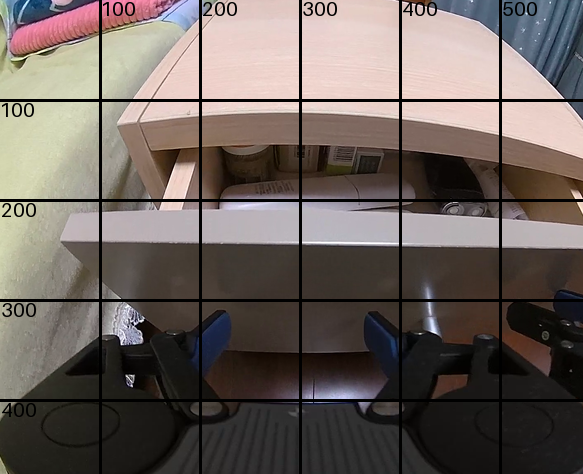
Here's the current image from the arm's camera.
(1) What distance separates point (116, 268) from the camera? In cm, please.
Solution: Approx. 12.7 cm
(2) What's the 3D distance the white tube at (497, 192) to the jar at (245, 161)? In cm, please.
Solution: Approx. 24.1 cm
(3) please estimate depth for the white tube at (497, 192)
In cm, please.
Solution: Approx. 25.3 cm
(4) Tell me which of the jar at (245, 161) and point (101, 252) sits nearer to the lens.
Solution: Point (101, 252)
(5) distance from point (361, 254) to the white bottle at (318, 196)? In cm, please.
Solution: Approx. 13.3 cm
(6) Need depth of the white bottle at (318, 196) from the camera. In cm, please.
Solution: Approx. 23.7 cm
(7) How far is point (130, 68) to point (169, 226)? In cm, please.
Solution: Approx. 42.7 cm
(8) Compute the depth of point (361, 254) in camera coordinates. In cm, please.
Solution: Approx. 11.0 cm
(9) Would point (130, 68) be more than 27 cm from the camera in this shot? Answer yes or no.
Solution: Yes
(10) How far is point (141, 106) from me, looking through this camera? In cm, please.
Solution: Approx. 16.5 cm
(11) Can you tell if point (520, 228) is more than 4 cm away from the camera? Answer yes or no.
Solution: Yes
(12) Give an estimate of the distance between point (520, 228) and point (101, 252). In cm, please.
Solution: Approx. 18.2 cm
